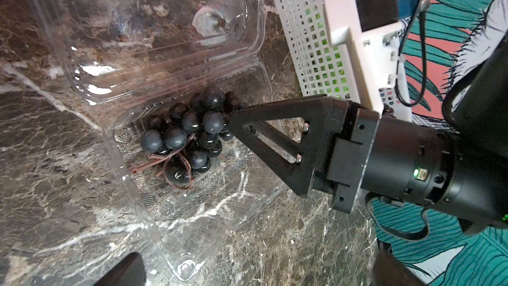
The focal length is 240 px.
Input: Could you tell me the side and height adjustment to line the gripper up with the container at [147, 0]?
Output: 0.105 m to the left and 0.090 m up, then it's aligned.
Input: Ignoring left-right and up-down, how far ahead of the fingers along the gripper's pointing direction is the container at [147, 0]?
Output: Roughly 0.193 m ahead of the tips.
